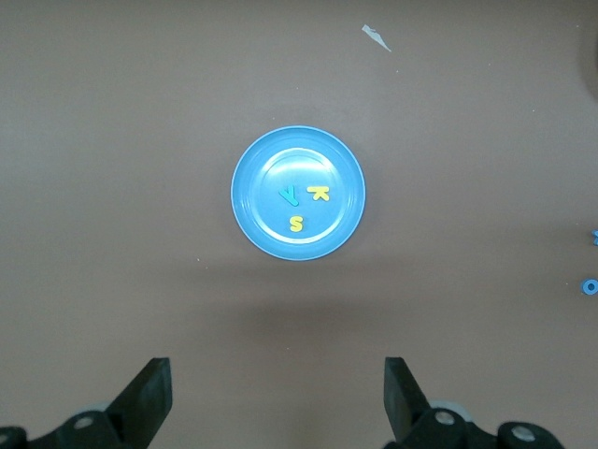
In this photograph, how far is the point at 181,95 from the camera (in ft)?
1.774

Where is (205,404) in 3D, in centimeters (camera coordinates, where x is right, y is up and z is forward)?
(-16.0, -29.1, 59.5)

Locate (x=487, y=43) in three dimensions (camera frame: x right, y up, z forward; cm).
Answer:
(27.4, 27.4, 53.1)

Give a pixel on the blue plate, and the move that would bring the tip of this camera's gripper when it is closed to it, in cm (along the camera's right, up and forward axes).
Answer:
(298, 193), offset (0.5, 11.6, 38.5)

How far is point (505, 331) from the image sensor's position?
0.580m

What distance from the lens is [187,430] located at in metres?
0.600

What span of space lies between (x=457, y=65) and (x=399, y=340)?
43.0 cm

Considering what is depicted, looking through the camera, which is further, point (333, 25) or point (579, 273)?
point (579, 273)

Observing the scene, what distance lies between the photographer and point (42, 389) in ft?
1.947

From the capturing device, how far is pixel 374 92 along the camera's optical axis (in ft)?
1.770

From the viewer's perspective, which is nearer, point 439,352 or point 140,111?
point 140,111

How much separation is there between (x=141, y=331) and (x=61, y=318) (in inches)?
5.19

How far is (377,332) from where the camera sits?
0.580 m

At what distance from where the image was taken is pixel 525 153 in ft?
1.798

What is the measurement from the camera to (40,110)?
1.784ft

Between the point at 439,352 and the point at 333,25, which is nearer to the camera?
the point at 333,25

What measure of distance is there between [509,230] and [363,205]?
238mm

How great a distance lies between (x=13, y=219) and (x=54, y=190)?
0.268ft
